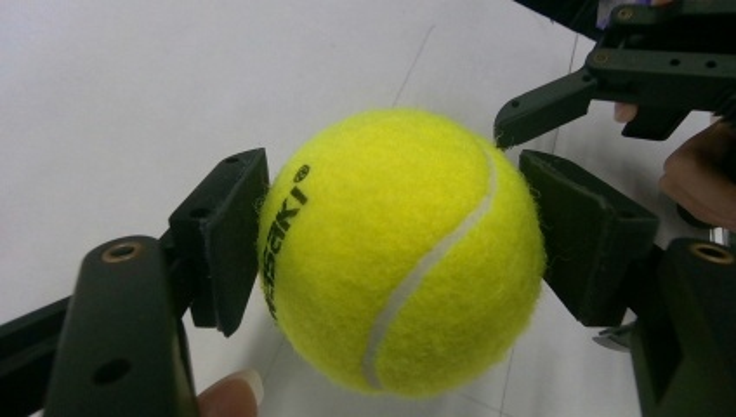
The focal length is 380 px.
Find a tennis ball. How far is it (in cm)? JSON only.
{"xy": [401, 251], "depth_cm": 6.9}
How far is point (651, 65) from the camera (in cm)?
13.7
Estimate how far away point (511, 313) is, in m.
0.076
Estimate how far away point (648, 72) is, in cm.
13.6
